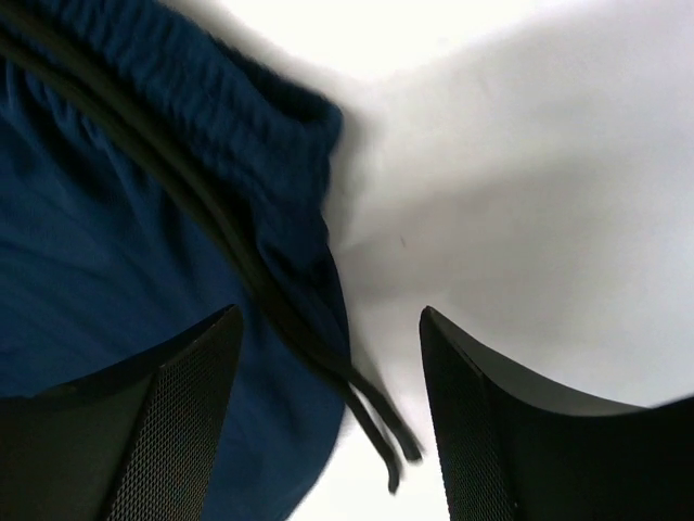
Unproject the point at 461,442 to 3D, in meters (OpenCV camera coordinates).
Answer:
(0.026, 0.040, 0.097)

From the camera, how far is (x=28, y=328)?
0.820 feet

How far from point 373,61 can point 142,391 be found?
0.110 meters

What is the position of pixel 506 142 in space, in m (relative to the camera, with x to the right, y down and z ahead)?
(0.050, -0.039, 0.131)

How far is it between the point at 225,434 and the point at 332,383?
10.1 cm

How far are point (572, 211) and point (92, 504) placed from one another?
0.473 feet

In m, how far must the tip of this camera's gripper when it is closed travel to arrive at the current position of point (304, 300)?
0.025

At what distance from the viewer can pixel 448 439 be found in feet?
0.360

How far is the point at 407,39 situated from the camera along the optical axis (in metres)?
0.124

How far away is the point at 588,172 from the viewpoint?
129 millimetres

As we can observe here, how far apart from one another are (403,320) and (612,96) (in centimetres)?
10.6

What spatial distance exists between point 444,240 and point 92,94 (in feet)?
0.425

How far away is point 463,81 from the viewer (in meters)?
0.126

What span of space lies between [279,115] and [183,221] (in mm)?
61

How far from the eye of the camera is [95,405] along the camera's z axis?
0.065 m

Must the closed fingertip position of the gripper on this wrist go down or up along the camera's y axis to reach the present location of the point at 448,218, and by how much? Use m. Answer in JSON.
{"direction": "up", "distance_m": 0.034}

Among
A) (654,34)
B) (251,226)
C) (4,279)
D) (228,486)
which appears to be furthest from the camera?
(228,486)

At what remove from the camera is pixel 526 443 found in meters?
0.062

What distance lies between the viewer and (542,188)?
0.443 feet

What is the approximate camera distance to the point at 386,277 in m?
0.170

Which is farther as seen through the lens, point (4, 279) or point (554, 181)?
point (4, 279)

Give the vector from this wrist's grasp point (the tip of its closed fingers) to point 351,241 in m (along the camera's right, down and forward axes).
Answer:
(0.008, -0.026, 0.016)

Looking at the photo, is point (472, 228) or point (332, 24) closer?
point (332, 24)

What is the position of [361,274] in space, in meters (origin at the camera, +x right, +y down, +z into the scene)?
(0.006, 0.003, 0.172)

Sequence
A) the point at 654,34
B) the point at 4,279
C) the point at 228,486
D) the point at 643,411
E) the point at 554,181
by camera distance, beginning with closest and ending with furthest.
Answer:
1. the point at 643,411
2. the point at 654,34
3. the point at 554,181
4. the point at 4,279
5. the point at 228,486

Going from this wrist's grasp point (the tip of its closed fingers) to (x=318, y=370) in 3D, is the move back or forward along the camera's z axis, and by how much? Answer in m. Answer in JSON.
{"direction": "forward", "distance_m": 0.040}

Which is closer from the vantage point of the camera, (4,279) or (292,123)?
(292,123)
